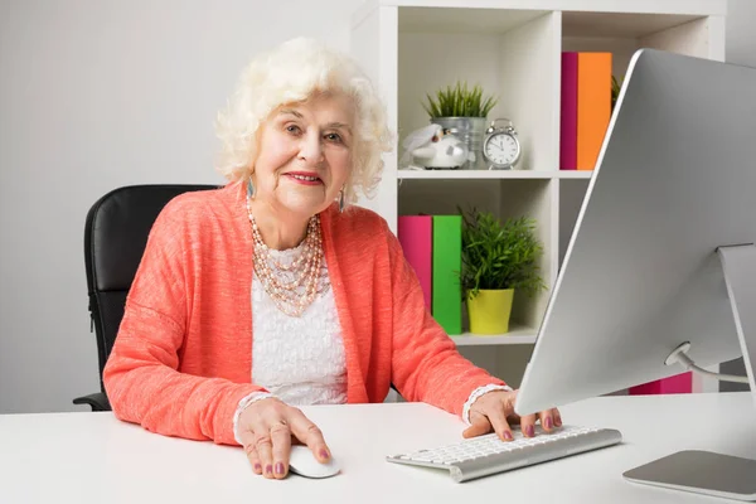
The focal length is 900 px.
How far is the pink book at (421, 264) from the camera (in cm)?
251.8
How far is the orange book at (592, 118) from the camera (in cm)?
258.8
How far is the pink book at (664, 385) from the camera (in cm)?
267.2
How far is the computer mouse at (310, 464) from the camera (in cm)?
111.6
